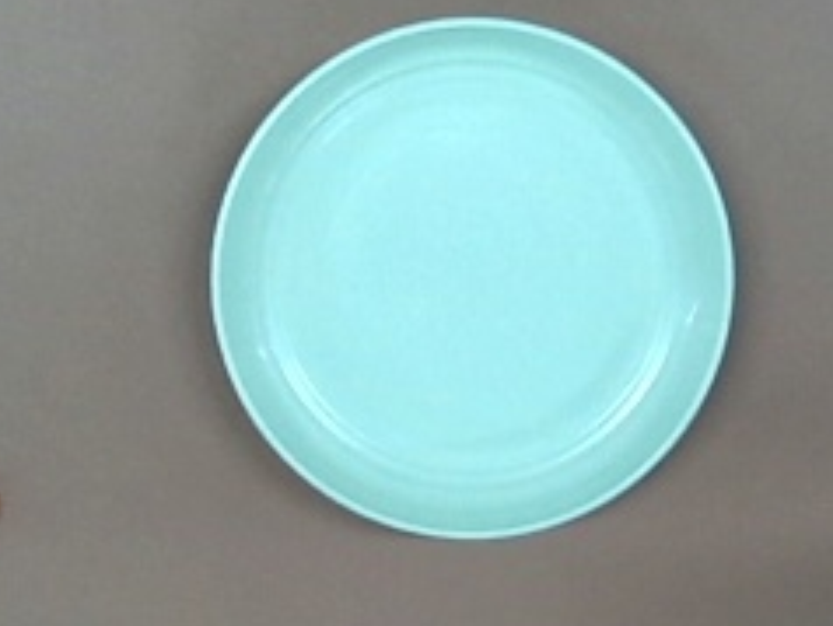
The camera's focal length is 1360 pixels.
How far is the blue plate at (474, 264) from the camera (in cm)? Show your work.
Real size: about 19.7 cm
Edges: (213, 255), (729, 302)
Size in the image = sqrt((729 - 213)^2 + (302 - 255)^2) = 518 px
Depth = focal length * real size / size in the image = 1360 * 19.7 / 518 = 51.7 cm
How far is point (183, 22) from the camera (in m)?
0.520
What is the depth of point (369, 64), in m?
0.507
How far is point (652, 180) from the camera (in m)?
0.520
